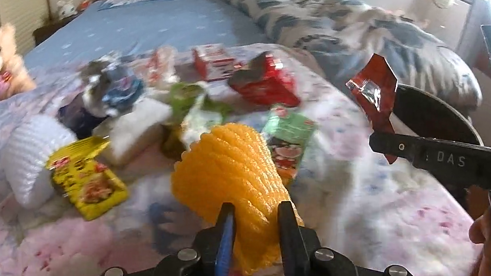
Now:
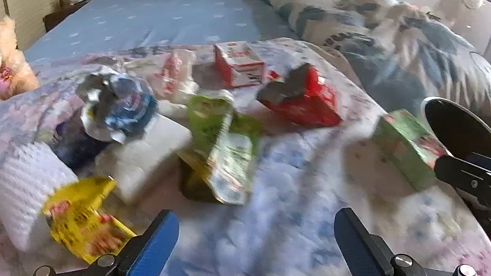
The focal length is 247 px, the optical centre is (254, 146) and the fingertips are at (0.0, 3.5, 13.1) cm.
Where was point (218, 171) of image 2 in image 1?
[191, 130]
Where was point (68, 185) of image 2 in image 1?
[70, 144]
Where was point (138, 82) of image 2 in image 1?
[130, 69]
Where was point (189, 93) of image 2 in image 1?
[171, 82]
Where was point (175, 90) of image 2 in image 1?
[159, 79]
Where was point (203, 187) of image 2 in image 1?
[178, 144]
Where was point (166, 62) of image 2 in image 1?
[152, 57]
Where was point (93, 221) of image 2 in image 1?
[90, 169]
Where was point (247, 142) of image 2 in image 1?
[218, 117]
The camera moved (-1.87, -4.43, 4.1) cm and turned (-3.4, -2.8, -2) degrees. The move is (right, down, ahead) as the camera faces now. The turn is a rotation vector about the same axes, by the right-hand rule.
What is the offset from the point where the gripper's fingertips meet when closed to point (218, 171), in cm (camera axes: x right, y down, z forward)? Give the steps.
In image 1: (191, 130)
Lens distortion: small
Without the rotation = (191, 130) rotated by (3.4, 2.8, 2) degrees = (204, 113)
Parallax in y = 113 - 171 = -58 px
Pixels from centre = 113 - 146 = -33 px
Depth = (focal length * move down - pixels from centre * move ahead) / parallax = (247 * (-4.43) - (-33) * 4.1) / (-58) = (-1094.21 - (-135.3)) / (-58) = -958.91 / (-58) = 16.5 cm
Right of the camera = (x - centre x) * depth / focal length = (218 - 254) * 16.5 / 247 = -2.4 cm
Down from the camera = (y - centre y) * depth / focal length = (171 - 146) * 16.5 / 247 = 1.7 cm
From the fingertips = (right, down, depth) - fingertips = (-2.4, 1.7, 16.5) - (0.0, 3.5, 13.1) = (-2.4, -1.8, 3.4) cm
Between the fingers? no
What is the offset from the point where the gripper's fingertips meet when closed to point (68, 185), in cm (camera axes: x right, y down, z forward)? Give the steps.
In image 1: (70, 144)
Lens distortion: too large to triangulate
Depth by eye ≈ 13.5 cm
Right of the camera ≈ -13.1 cm
Down from the camera ≈ 2.7 cm
From the fingertips = (right, down, depth) - fingertips = (-13.1, 2.7, 13.5) - (0.0, 3.5, 13.1) = (-13.1, -0.8, 0.4) cm
Between the fingers? no
